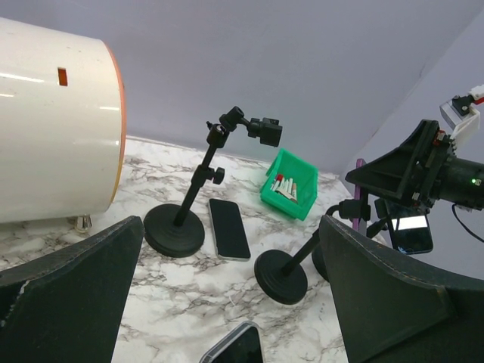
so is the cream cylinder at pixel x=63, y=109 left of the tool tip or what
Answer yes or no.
Yes
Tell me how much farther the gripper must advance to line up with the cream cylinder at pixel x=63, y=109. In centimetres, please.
17.1
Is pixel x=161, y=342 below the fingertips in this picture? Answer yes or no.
Yes
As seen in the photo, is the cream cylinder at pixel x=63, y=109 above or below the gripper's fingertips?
Above
